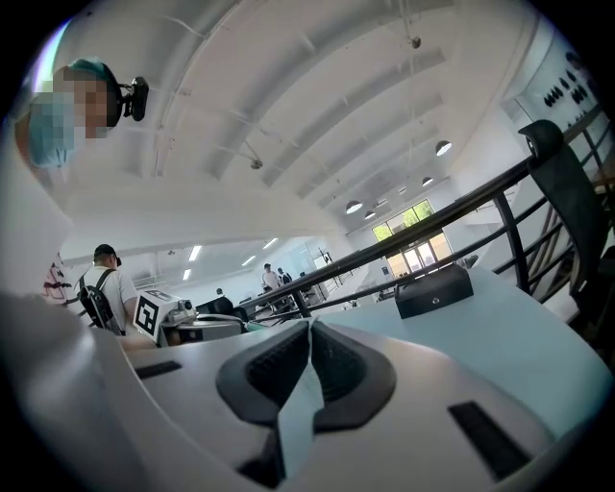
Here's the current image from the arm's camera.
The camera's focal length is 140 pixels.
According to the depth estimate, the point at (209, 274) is 4.28 m from the camera.
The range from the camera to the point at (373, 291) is 0.78 m.
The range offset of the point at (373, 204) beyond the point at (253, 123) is 4.18 m.
